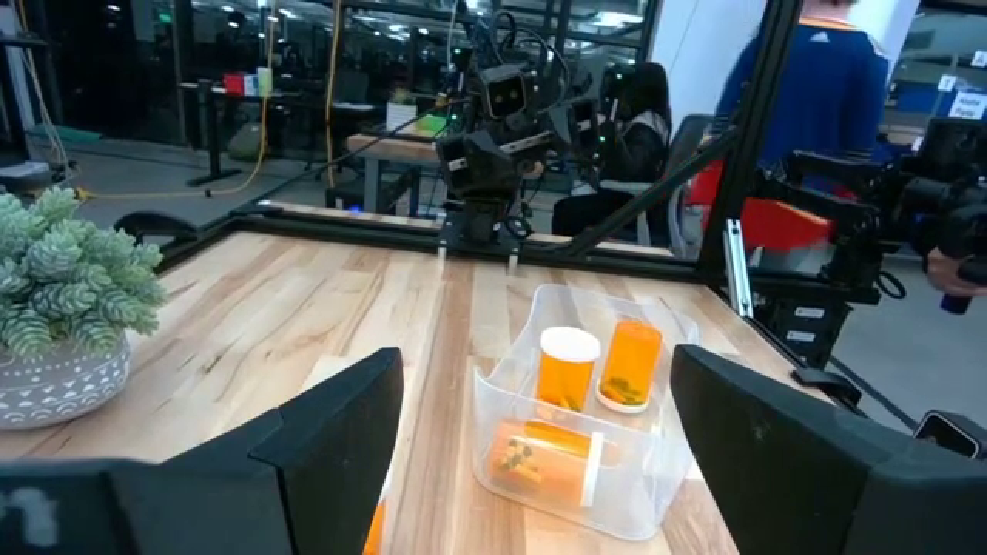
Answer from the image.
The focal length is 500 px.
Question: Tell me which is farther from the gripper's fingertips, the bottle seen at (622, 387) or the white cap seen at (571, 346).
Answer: the bottle

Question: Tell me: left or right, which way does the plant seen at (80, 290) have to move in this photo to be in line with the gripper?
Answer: right

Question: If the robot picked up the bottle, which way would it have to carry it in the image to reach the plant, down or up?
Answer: up

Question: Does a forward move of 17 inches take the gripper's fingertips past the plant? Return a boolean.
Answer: true

